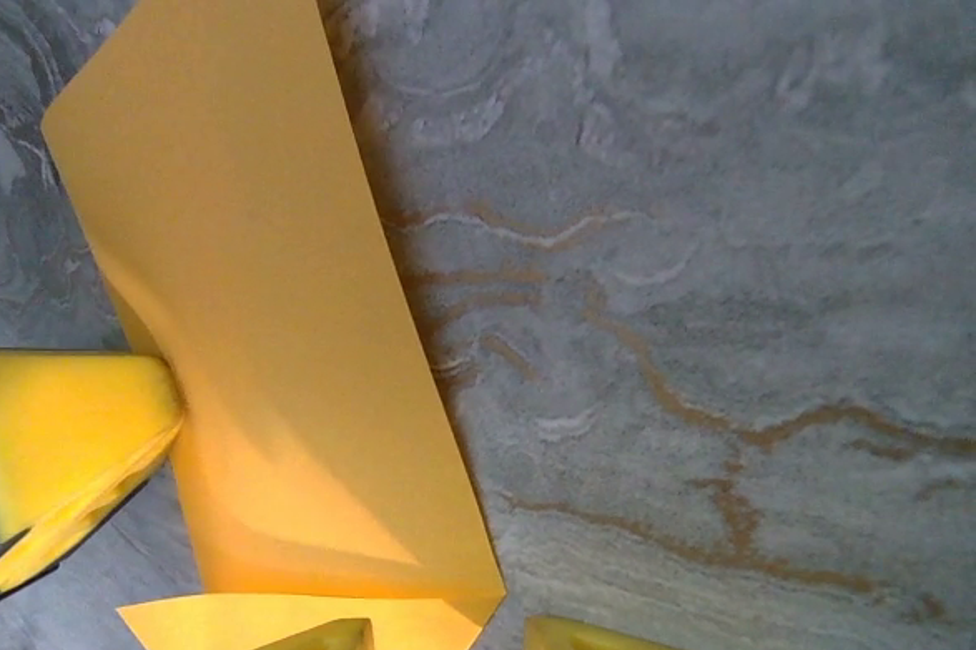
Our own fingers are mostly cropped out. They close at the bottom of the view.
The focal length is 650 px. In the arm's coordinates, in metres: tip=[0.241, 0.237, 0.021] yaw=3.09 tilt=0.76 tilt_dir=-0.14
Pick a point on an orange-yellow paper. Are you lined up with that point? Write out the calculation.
Orange-yellow paper: pixel (202, 142)
Where the gripper would land if lowered vertically: (483, 621)
Gap right in the picture ≈ -0.053 m
Gap up in the picture ≈ 0.068 m
Picture right, in the arm's axes = (cos(yaw), sin(yaw)) = (cos(3.09), sin(3.09)) = (-0.999, 0.052)
Picture up, in the arm's axes = (-sin(yaw), cos(yaw)) = (-0.052, -0.999)
Move = gap right × picture right + gap up × picture up = -0.053 × (-0.999, 0.052) + 0.068 × (-0.052, -0.999) = (0.049, -0.071) m
Target = tip + move = (0.241, 0.237) + (0.049, -0.071) = (0.290, 0.166) m
Length of the move = √(0.049² + (-0.071)²) = 0.086 m
Lined up (within 0.02 m)? 0.086 ≥ 0.02, so no
